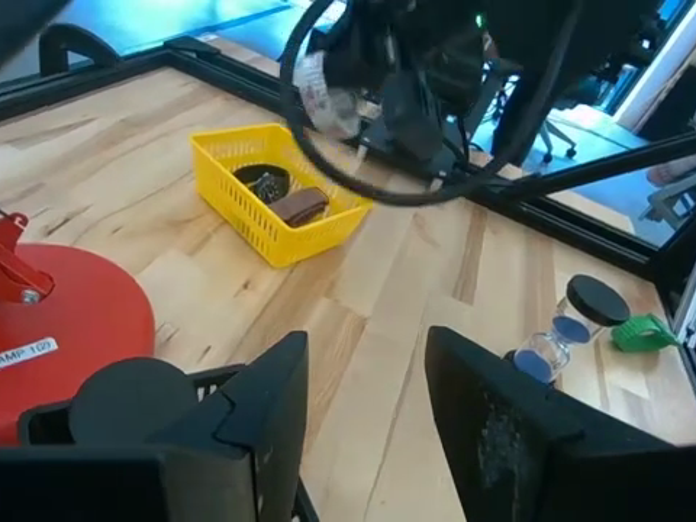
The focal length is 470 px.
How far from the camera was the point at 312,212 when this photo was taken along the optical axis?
45.4 cm

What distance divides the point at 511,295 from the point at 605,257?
0.688ft

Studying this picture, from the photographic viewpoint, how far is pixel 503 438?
70mm

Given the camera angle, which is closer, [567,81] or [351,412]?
[567,81]

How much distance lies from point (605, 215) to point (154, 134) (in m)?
0.624

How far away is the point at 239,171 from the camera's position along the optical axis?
1.535ft

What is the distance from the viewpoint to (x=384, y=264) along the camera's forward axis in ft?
1.526

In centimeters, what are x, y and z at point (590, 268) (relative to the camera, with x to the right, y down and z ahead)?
(30.2, 1.0, 59.3)

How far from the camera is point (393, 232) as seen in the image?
51.5 cm

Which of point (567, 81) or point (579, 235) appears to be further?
point (579, 235)

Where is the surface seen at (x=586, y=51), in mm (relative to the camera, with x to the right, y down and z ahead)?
(112, -98, 224)

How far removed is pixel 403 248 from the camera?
0.496 m

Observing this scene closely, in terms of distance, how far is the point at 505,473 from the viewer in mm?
70

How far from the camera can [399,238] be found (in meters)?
0.508

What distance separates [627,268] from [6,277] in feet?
2.169

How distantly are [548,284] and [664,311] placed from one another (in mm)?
163

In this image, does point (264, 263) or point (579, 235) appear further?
point (579, 235)

